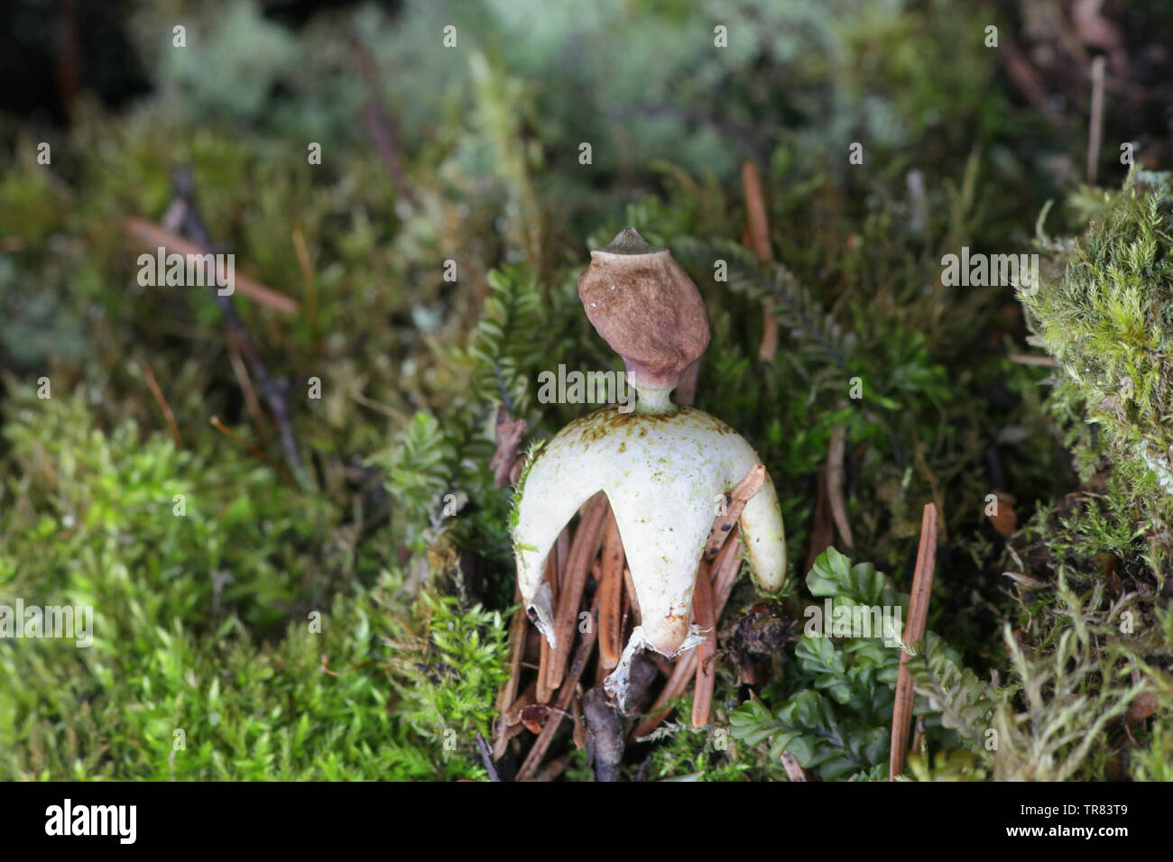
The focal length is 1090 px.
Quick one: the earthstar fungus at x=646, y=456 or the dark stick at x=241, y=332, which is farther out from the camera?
The dark stick, I'd say.
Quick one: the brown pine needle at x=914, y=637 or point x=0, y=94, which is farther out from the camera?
Point x=0, y=94, I'd say.
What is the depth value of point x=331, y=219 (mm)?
About 126 mm from the camera.
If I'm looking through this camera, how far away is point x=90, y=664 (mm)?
Roughly 92 mm.
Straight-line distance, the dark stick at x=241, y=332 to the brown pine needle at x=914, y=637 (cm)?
That's roughly 7.0 cm.
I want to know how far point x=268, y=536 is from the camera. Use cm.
Roughly 10.1 cm.
